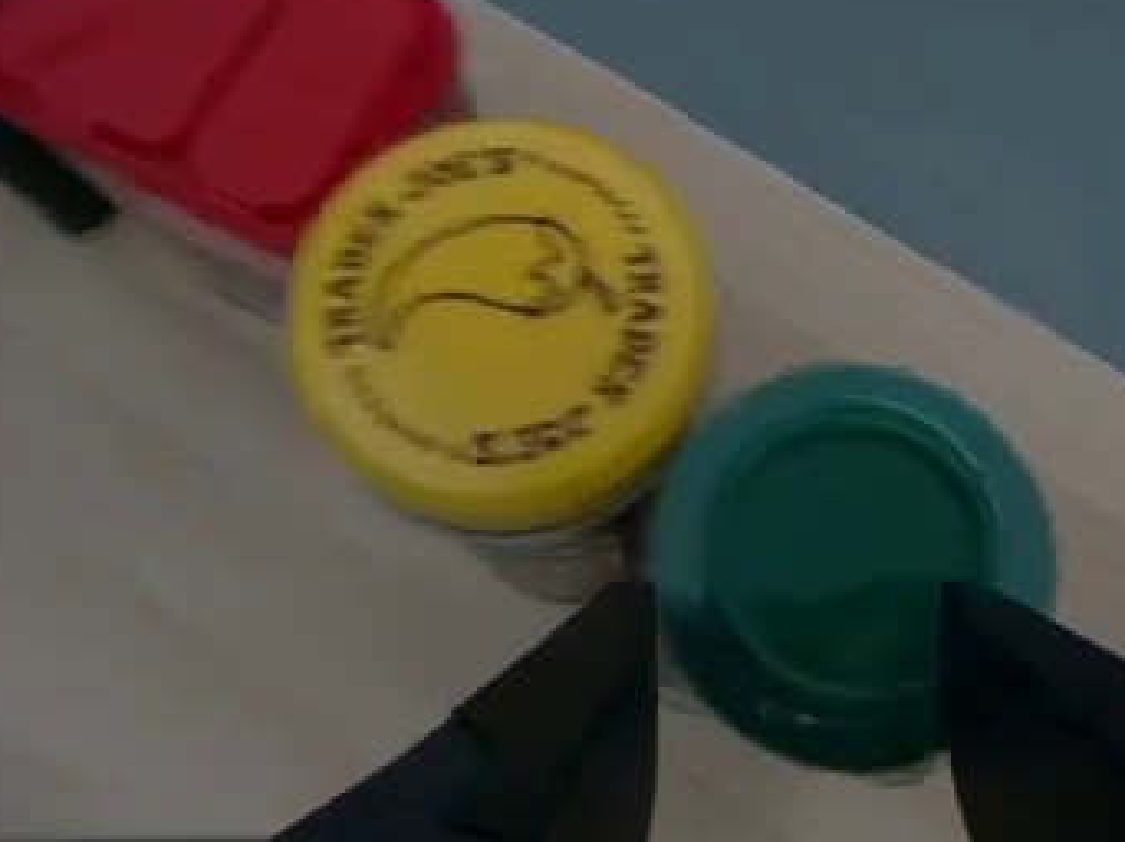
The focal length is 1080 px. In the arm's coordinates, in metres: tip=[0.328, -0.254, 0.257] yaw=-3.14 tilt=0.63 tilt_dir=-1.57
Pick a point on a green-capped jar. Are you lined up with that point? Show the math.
Green-capped jar: pixel (850, 557)
Going straight down, the gripper lands at: (800, 624)
Error right in the picture ≈ 0.006 m
Error up in the picture ≈ 0.007 m
Picture right, in the arm's axes = (cos(yaw), sin(yaw)) = (cos(-3.14), sin(-3.14)) = (-1.000, -0.002)
Picture up, in the arm's axes = (-sin(yaw), cos(yaw)) = (0.002, -1.000)
Move = error right × picture right + error up × picture up = 0.006 × (-1.000, -0.002) + 0.007 × (0.002, -1.000) = (-0.006, -0.007) m
New position = tip + move = (0.328, -0.254) + (-0.006, -0.007) = (0.322, -0.261) m
Distance to move = √((-0.006)² + (-0.007)²) = 0.009 m
Lined up (within 0.02 m)? 0.009 < 0.02, so yes
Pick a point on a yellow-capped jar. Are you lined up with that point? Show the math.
Yellow-capped jar: pixel (498, 330)
Going straight down, the gripper lands at: (800, 624)
Error right in the picture ≈ -0.032 m
Error up in the picture ≈ 0.032 m
Picture right, in the arm's axes = (cos(yaw), sin(yaw)) = (cos(-3.14), sin(-3.14)) = (-1.000, -0.002)
Picture up, in the arm's axes = (-sin(yaw), cos(yaw)) = (0.002, -1.000)
Move = error right × picture right + error up × picture up = -0.032 × (-1.000, -0.002) + 0.032 × (0.002, -1.000) = (0.032, -0.032) m
New position = tip + move = (0.328, -0.254) + (0.032, -0.032) = (0.360, -0.286) m
Distance to move = √(0.032² + (-0.032)²) = 0.045 m
Lined up (within 0.02 m)? 0.045 ≥ 0.02, so no
